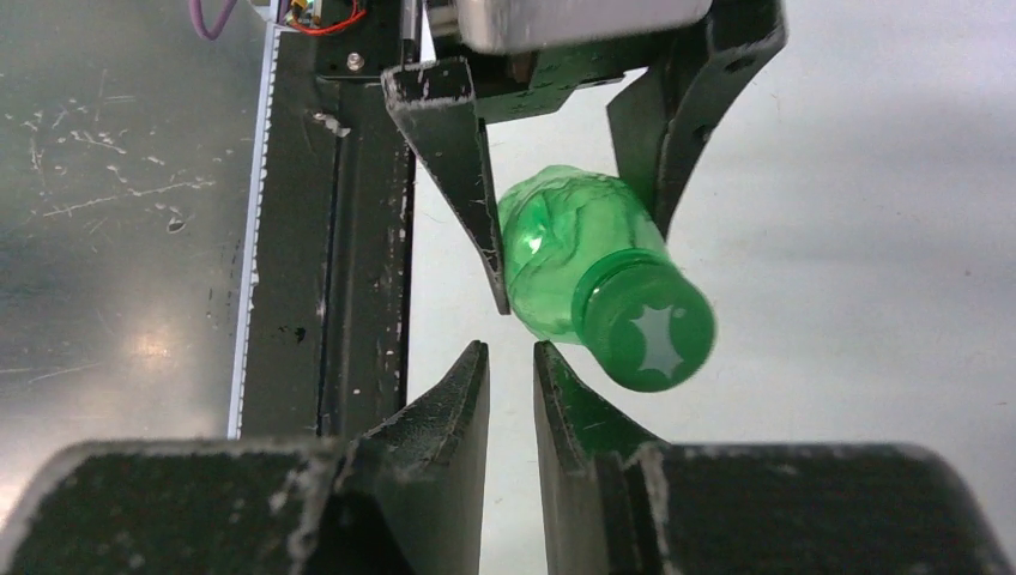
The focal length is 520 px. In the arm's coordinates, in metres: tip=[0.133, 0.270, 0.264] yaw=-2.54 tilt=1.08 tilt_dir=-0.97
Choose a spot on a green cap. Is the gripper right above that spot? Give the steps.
Green cap: pixel (647, 326)
Where the gripper would land: (512, 375)
Offset right in the picture ≈ 0.032 m
Offset up in the picture ≈ 0.003 m
Picture right, in the arm's axes = (cos(yaw), sin(yaw)) = (cos(-2.54), sin(-2.54)) = (-0.824, -0.566)
Picture up, in the arm's axes = (-sin(yaw), cos(yaw)) = (0.566, -0.824)
Move = offset right × picture right + offset up × picture up = 0.032 × (-0.824, -0.566) + 0.003 × (0.566, -0.824) = (-0.025, -0.021) m
Goal = tip + move = (0.133, 0.270) + (-0.025, -0.021) = (0.108, 0.249) m
Distance to move = √((-0.025)² + (-0.021)²) = 0.033 m
Lined up (within 0.02 m)? 0.033 ≥ 0.02, so no
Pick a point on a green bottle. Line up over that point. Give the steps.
Green bottle: pixel (602, 294)
Where the gripper would land: (512, 375)
Offset right in the picture ≈ 0.023 m
Offset up in the picture ≈ 0.012 m
Picture right, in the arm's axes = (cos(yaw), sin(yaw)) = (cos(-2.54), sin(-2.54)) = (-0.824, -0.566)
Picture up, in the arm's axes = (-sin(yaw), cos(yaw)) = (0.566, -0.824)
Move = offset right × picture right + offset up × picture up = 0.023 × (-0.824, -0.566) + 0.012 × (0.566, -0.824) = (-0.012, -0.023) m
Goal = tip + move = (0.133, 0.270) + (-0.012, -0.023) = (0.121, 0.247) m
Distance to move = √((-0.012)² + (-0.023)²) = 0.026 m
Lined up already (within 0.02 m)? 0.026 ≥ 0.02, so no
